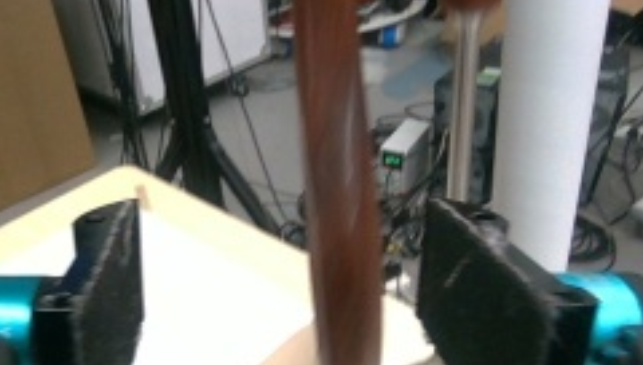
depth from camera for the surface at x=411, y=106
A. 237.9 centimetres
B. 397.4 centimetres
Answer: A. 237.9 centimetres
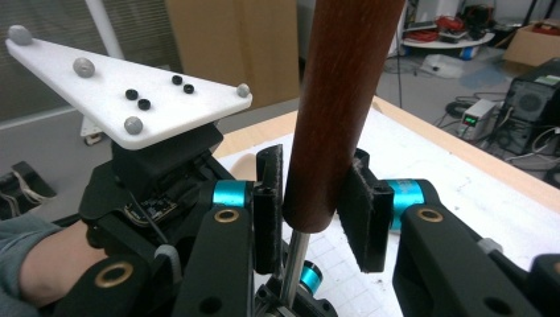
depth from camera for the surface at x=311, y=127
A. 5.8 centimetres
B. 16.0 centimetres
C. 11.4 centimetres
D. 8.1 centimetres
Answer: D. 8.1 centimetres
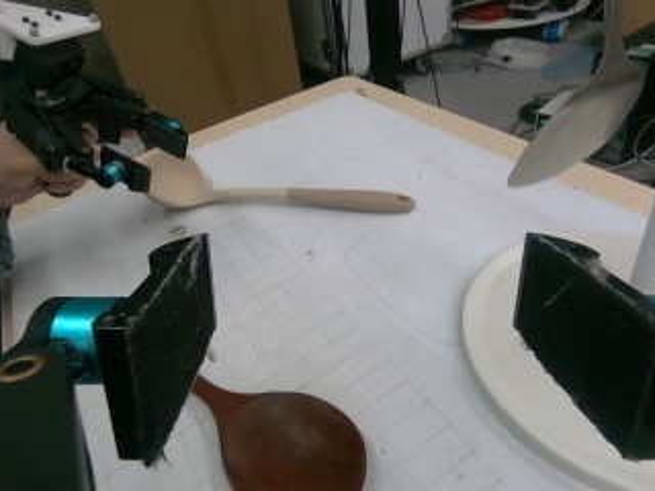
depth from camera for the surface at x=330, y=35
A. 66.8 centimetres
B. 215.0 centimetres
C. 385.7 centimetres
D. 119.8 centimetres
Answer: B. 215.0 centimetres
